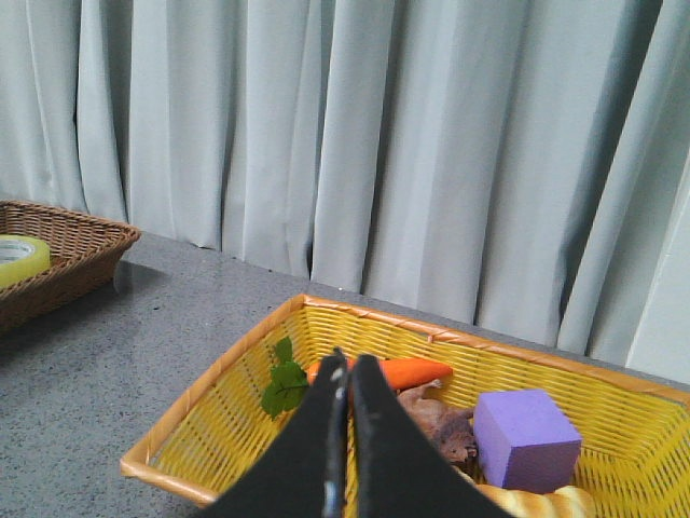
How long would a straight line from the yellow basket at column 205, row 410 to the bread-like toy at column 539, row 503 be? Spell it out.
Twenty-five centimetres
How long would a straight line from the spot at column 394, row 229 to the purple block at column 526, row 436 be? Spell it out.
Thirty-seven centimetres
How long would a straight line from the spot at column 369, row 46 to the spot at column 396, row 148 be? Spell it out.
Thirteen centimetres
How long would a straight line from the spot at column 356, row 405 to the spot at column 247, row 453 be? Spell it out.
Thirty-seven centimetres
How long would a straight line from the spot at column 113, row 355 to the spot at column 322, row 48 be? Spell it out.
Forty-four centimetres
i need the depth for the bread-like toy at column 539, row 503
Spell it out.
Thirty-seven centimetres
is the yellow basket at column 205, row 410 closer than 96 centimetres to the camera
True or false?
True
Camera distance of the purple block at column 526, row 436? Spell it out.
Forty centimetres
